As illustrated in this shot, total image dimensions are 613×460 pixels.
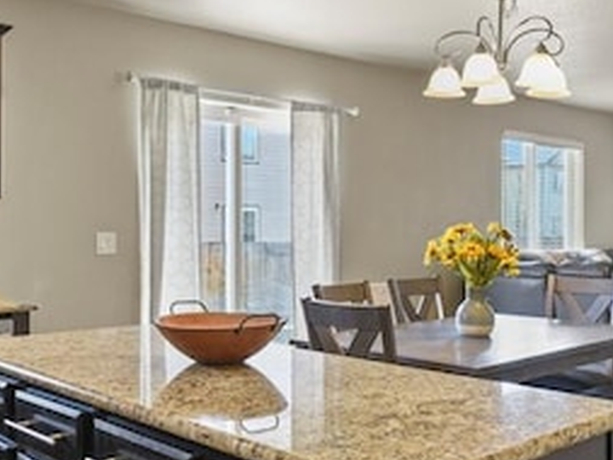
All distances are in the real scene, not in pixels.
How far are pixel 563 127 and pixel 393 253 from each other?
2.96 meters

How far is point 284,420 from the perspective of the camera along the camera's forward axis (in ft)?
4.69

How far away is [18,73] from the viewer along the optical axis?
400 cm

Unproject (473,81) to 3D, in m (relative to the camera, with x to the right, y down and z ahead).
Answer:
(0.70, -0.64, 3.46)

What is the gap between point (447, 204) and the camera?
265 inches

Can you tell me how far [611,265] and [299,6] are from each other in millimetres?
4439

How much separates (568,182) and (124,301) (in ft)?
18.2

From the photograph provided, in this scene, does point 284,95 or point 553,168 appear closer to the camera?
point 284,95

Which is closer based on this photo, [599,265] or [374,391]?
[374,391]

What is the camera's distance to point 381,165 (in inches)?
243

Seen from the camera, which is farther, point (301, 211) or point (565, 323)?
point (301, 211)

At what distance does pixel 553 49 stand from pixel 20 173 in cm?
367

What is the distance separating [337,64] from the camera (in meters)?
5.83

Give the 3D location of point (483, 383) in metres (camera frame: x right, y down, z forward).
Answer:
(0.39, 0.35, 1.80)

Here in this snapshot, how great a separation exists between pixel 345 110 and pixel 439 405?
442cm

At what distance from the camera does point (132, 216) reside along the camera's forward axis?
451cm

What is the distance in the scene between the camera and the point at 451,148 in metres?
6.82

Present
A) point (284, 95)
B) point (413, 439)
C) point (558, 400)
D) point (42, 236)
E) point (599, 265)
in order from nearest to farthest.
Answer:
point (413, 439) → point (558, 400) → point (42, 236) → point (284, 95) → point (599, 265)

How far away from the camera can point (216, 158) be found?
5070 millimetres

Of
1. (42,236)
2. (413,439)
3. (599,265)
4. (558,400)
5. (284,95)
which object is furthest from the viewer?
(599,265)

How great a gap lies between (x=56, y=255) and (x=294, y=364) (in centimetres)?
254

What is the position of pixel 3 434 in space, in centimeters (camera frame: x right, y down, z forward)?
(-78, 53, 197)

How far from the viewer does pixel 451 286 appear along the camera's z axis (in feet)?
21.8
